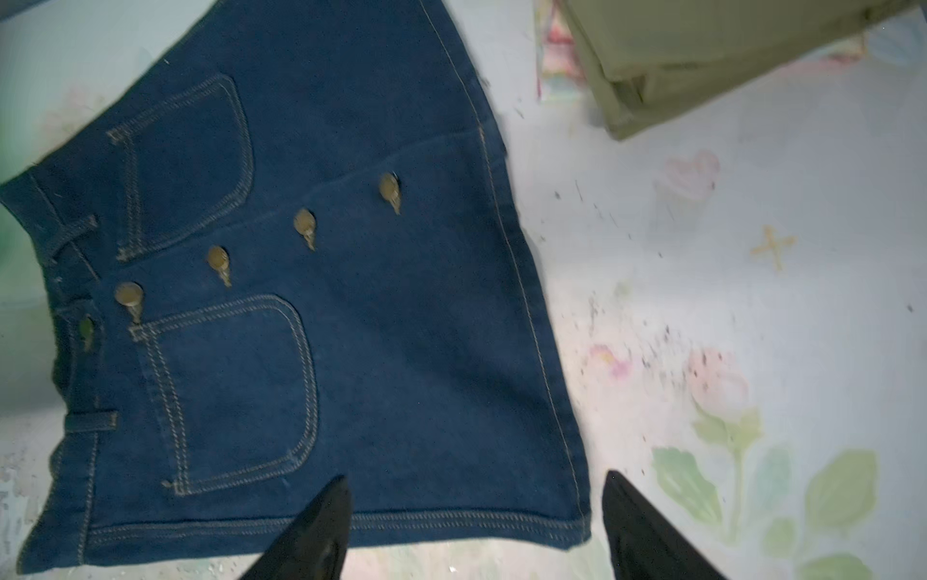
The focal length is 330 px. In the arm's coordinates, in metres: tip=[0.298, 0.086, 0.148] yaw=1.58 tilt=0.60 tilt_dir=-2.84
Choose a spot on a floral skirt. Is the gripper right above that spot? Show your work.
Floral skirt: at (556, 65)
Spot straight below the gripper: (505, 401)
Error right in the image: about 0.040 m
Error up in the image: about 0.221 m
Image right, in the arm's axes = (cos(yaw), sin(yaw)) = (cos(1.58), sin(1.58)) = (-0.009, 1.000)
Image up, in the arm's axes = (-sin(yaw), cos(yaw)) = (-1.000, -0.009)
Move = error right * image right + error up * image up = 0.040 * (-0.009, 1.000) + 0.221 * (-1.000, -0.009) = (-0.221, 0.038) m
Goal = tip + move = (0.298, 0.086) + (-0.221, 0.038) = (0.077, 0.124) m
Distance to move = sqrt((-0.221)^2 + 0.038^2) = 0.224 m
Lined up (within 0.02 m)? 0.224 >= 0.02, so no
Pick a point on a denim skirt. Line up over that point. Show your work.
Denim skirt: at (351, 326)
Spot straight below the gripper: (505, 401)
Error right in the image: about -0.117 m
Error up in the image: about 0.050 m
Image right, in the arm's axes = (cos(yaw), sin(yaw)) = (cos(1.58), sin(1.58)) = (-0.009, 1.000)
Image up, in the arm's axes = (-sin(yaw), cos(yaw)) = (-1.000, -0.009)
Move = error right * image right + error up * image up = -0.117 * (-0.009, 1.000) + 0.050 * (-1.000, -0.009) = (-0.049, -0.117) m
Goal = tip + move = (0.298, 0.086) + (-0.049, -0.117) = (0.249, -0.031) m
Distance to move = sqrt((-0.049)^2 + (-0.117)^2) = 0.127 m
Lined up before the move (within 0.02 m)? 0.127 >= 0.02, so no
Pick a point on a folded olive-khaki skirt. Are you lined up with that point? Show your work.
Folded olive-khaki skirt: at (703, 50)
Spot straight below the gripper: (505, 401)
Error right in the image: about 0.118 m
Error up in the image: about 0.195 m
Image right, in the arm's axes = (cos(yaw), sin(yaw)) = (cos(1.58), sin(1.58)) = (-0.009, 1.000)
Image up, in the arm's axes = (-sin(yaw), cos(yaw)) = (-1.000, -0.009)
Move = error right * image right + error up * image up = 0.118 * (-0.009, 1.000) + 0.195 * (-1.000, -0.009) = (-0.196, 0.116) m
Goal = tip + move = (0.298, 0.086) + (-0.196, 0.116) = (0.102, 0.202) m
Distance to move = sqrt((-0.196)^2 + 0.116^2) = 0.228 m
Lined up (within 0.02 m)? 0.228 >= 0.02, so no
